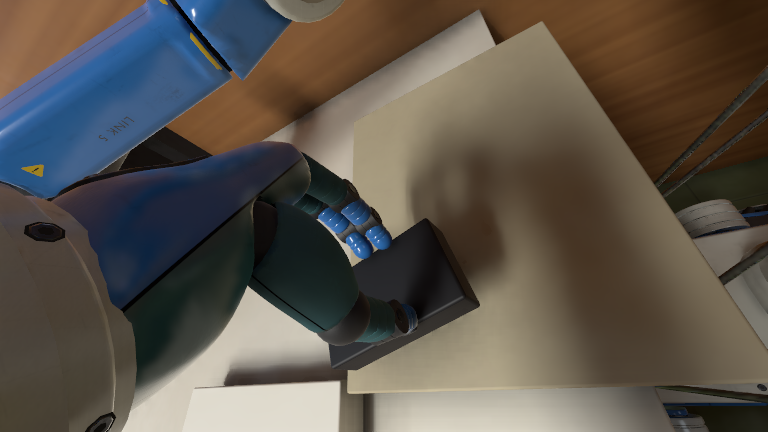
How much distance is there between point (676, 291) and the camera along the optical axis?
14.9 centimetres

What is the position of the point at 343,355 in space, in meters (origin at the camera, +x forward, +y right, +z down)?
(0.174, -0.026, 0.088)

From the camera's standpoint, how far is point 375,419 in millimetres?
238

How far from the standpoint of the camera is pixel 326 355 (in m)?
0.29

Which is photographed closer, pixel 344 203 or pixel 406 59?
pixel 344 203

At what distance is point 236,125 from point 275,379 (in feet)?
1.63

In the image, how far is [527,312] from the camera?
0.18 m

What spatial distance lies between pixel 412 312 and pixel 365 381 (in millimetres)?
107

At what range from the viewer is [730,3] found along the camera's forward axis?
420 mm

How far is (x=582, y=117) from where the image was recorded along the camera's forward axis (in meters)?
0.22

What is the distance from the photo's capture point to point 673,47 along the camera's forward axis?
47.4 centimetres

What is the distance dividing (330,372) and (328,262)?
0.24 meters

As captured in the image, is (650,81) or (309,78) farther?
(650,81)

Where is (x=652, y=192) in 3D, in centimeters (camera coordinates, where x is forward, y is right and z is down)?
(17.3, 16.9, -1.5)

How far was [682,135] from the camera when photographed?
2.144 feet

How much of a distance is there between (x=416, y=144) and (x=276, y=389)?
0.926 feet

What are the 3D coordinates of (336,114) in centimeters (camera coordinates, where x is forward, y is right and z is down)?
(49.7, -8.6, -18.3)

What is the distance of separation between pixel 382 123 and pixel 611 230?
0.26 meters

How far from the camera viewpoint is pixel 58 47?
436mm

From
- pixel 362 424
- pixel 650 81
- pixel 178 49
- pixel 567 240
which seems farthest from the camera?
pixel 650 81

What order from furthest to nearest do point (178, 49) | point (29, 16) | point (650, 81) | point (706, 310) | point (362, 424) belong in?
point (650, 81)
point (29, 16)
point (362, 424)
point (178, 49)
point (706, 310)

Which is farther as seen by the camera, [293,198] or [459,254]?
[459,254]
